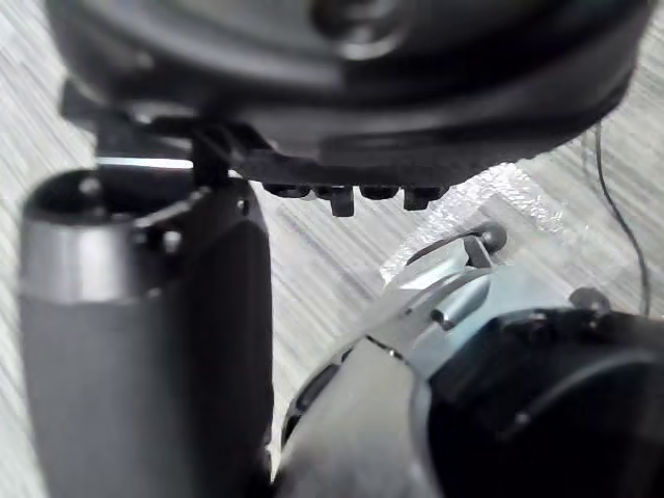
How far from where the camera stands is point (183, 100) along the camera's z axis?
0.153 ft

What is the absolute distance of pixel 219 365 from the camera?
50 mm

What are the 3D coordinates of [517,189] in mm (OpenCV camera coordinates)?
(346, -127, 610)

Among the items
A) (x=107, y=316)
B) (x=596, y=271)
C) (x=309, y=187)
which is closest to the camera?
(x=107, y=316)

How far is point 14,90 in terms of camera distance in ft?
2.800

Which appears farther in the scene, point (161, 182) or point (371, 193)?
point (371, 193)

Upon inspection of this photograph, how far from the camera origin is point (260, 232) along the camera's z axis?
6.5 cm

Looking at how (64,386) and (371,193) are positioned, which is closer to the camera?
(64,386)

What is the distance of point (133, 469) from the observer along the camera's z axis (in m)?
0.048

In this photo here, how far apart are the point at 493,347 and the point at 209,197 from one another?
80mm

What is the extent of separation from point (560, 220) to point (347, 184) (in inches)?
26.47

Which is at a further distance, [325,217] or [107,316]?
[325,217]

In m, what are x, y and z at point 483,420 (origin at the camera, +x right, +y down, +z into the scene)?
(0.032, 0.036, 0.070)

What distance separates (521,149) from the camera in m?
0.061

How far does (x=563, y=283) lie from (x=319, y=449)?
2.267 feet

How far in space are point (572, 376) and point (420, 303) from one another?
0.058 m

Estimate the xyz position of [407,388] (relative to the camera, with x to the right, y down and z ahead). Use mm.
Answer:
(17, 32, 77)

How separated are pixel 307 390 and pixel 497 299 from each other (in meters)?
0.072

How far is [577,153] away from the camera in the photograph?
1.915 ft

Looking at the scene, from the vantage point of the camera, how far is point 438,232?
0.649 meters

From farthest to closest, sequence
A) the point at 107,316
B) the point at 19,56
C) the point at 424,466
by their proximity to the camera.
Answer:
the point at 19,56 → the point at 424,466 → the point at 107,316

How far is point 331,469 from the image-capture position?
0.221ft

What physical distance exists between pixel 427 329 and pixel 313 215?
616 mm
